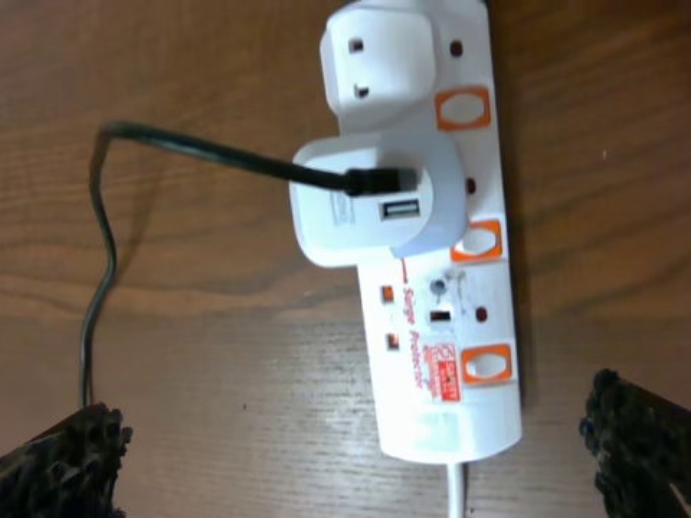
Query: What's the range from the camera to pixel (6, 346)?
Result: 33.4 cm
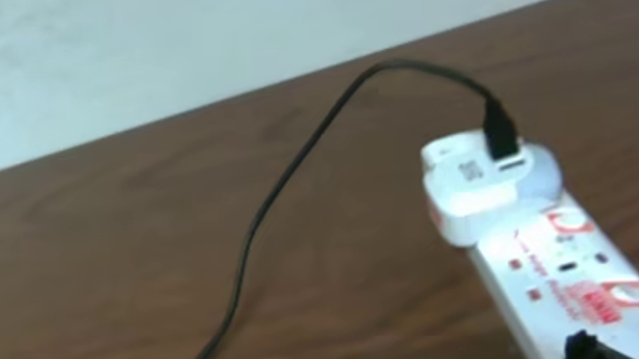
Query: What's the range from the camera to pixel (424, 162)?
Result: 41.3 cm
